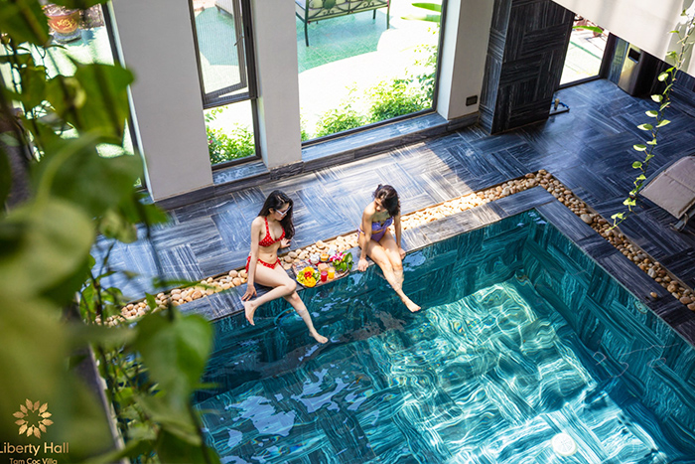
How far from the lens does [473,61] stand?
6688mm

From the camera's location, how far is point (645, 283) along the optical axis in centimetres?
531

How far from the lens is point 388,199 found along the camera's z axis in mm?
5117

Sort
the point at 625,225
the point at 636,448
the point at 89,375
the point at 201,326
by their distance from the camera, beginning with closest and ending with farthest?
the point at 201,326, the point at 89,375, the point at 636,448, the point at 625,225

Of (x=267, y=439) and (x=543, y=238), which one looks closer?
(x=267, y=439)

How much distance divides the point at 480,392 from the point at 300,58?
11.8 ft

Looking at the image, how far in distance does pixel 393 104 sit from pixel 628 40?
2.74 m

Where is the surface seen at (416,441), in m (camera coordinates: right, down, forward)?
(0.52, 1.58, 4.65)

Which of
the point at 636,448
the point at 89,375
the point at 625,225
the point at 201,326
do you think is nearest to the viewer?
the point at 201,326

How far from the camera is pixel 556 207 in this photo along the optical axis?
607cm

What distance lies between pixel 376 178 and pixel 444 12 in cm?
186

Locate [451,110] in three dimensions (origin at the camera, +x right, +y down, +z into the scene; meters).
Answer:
(1.18, -1.38, 6.99)

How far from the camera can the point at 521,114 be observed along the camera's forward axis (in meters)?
7.11

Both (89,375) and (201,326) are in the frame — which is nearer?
(201,326)

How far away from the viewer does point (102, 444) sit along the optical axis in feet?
1.00

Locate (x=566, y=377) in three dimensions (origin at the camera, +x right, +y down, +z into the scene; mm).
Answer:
(1800, 1192, 5059)

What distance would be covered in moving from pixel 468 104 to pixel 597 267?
8.21 ft

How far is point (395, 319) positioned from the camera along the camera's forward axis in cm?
550

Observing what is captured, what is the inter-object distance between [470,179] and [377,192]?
5.24 feet

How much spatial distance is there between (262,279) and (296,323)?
0.49m

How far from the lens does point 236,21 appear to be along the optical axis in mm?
5406

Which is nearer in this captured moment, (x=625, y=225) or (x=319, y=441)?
(x=319, y=441)

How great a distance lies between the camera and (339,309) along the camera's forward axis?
546 centimetres
